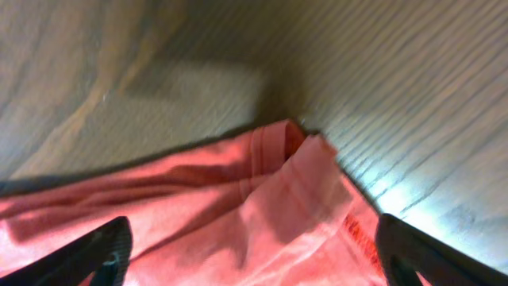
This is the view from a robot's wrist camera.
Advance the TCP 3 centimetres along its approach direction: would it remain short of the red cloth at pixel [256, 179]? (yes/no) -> Yes
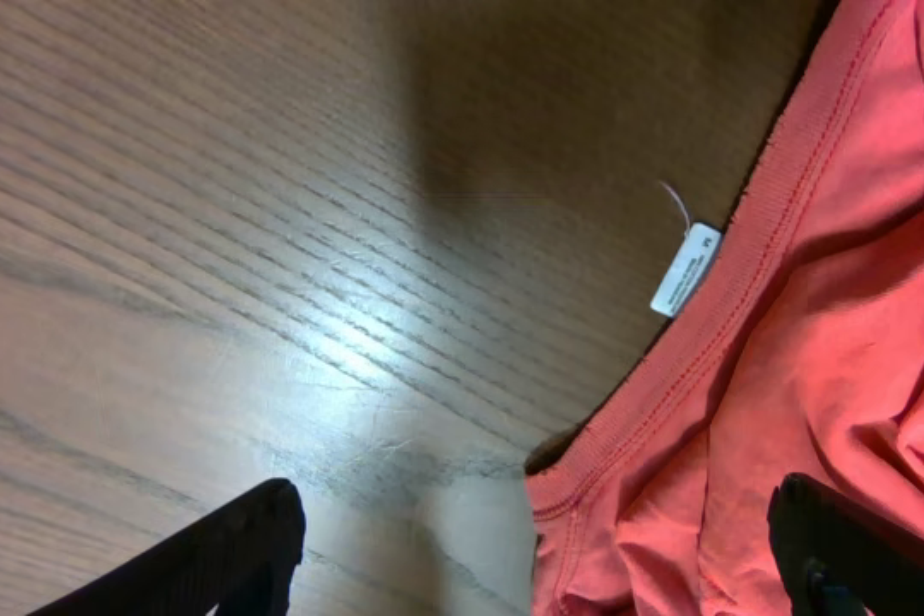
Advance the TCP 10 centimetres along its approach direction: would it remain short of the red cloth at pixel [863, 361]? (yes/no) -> No
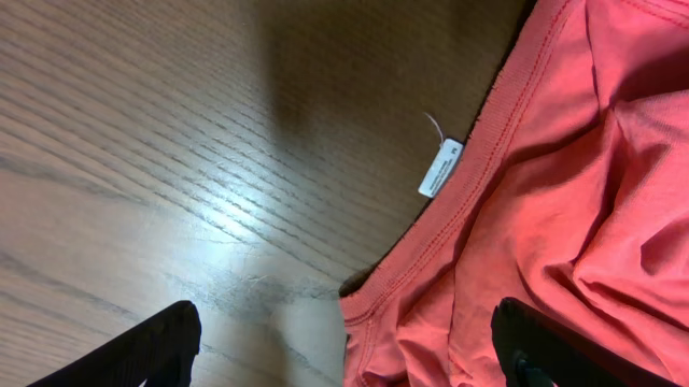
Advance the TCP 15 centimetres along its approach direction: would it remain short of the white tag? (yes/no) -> No
